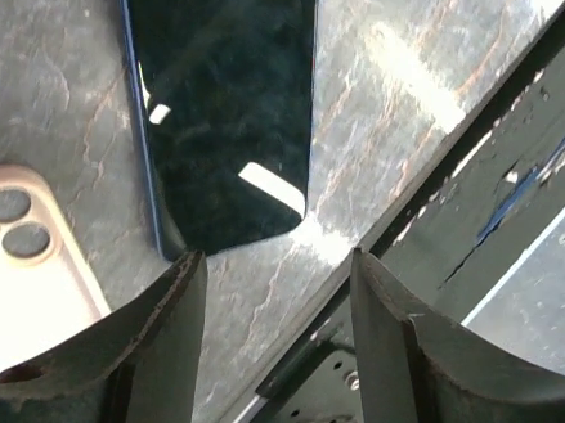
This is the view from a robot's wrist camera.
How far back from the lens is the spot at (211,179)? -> 22.7 centimeters
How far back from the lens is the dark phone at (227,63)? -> 20.2 centimeters
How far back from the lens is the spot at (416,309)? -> 10.3 centimeters
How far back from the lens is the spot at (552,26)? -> 28.5 centimeters
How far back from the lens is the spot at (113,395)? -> 6.7 centimeters
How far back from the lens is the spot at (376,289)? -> 11.3 centimeters
